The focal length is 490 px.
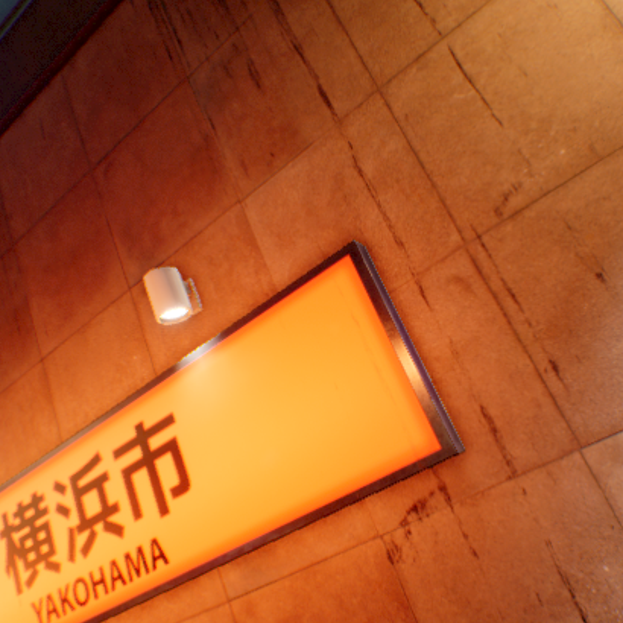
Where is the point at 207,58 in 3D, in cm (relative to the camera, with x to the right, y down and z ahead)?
(-95, -241, 495)

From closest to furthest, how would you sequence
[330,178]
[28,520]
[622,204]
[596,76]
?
[622,204]
[596,76]
[330,178]
[28,520]

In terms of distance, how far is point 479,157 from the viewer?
3333 mm

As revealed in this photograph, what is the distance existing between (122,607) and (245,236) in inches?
133

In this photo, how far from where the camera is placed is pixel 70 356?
548 centimetres

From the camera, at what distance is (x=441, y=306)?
3.34 metres

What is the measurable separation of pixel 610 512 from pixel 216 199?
3958mm

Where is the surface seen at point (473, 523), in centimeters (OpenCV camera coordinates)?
(107, 139, 302)

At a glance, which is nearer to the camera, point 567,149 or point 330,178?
point 567,149

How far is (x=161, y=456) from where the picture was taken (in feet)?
14.2

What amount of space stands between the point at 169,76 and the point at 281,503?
4255 mm

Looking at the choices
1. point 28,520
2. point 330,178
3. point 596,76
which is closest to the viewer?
point 596,76

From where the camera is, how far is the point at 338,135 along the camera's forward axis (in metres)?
4.01

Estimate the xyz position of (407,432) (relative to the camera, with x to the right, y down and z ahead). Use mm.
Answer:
(655, 807, 3147)

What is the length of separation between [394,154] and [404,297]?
1.11 meters

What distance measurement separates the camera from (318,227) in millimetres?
3994

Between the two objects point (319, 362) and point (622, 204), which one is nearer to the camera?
point (622, 204)

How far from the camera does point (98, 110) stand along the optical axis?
5771 millimetres

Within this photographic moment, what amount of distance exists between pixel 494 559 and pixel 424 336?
1527 millimetres

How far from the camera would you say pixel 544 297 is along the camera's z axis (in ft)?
9.73

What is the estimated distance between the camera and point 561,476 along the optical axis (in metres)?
2.77

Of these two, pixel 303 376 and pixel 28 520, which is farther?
pixel 28 520

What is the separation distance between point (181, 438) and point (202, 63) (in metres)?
3.53
